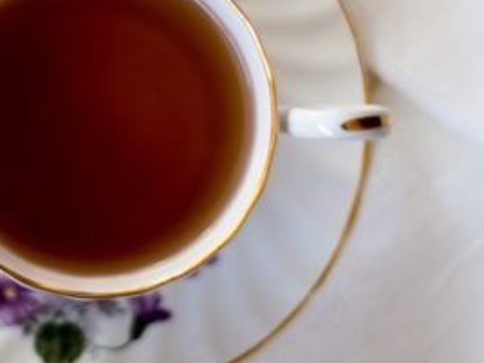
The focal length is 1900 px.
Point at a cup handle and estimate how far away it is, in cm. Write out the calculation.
Position in the image: (336, 121)
Edge pixels: (280, 121), (389, 123)
Size in pixels = √((389 - 280)² + (123 - 121)²) = 109 px
Actual size ≈ 2.4 cm
Distance from the camera = focal length × actual size / size in pixels = 1900 × 2.4 / 109 = 41.8 cm
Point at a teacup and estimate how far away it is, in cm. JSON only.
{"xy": [107, 118], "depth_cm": 47.5}
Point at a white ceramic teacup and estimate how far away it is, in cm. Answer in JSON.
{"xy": [255, 103], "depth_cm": 45.9}
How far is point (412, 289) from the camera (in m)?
0.487
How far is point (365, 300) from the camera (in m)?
0.487
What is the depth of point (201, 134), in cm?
47.4
